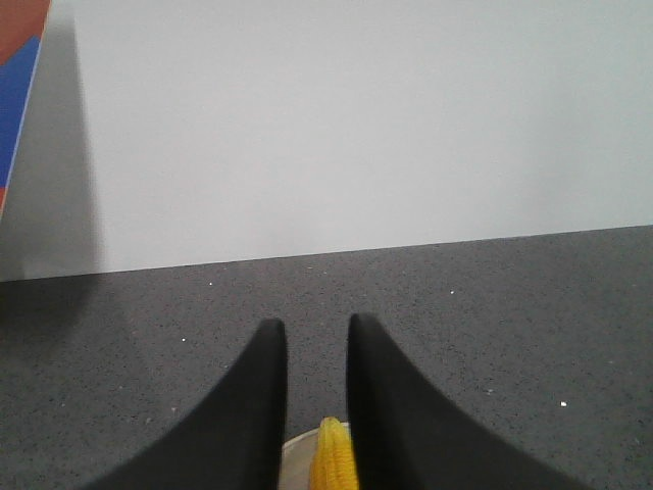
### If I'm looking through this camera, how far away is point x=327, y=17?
Maybe 22.0 in.

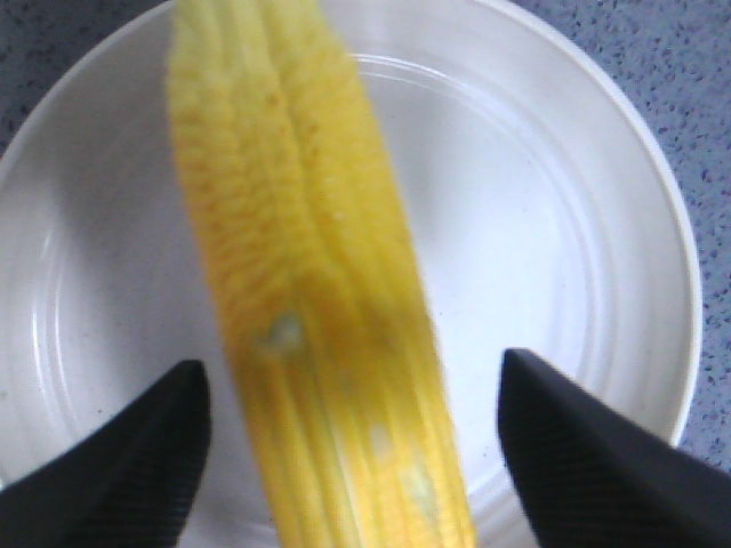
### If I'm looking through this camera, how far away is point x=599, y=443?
Maybe 3.2 in.

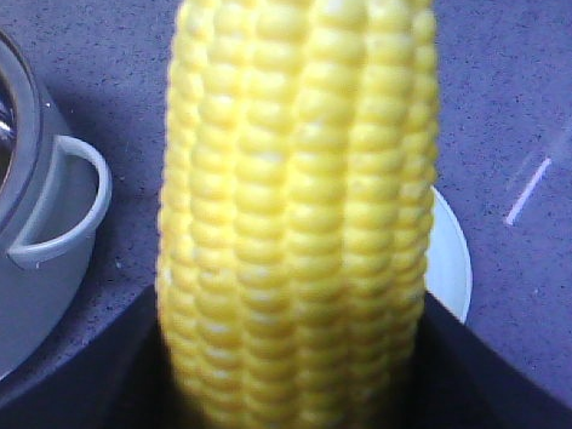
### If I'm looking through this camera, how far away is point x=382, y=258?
Maybe 3.5 in.

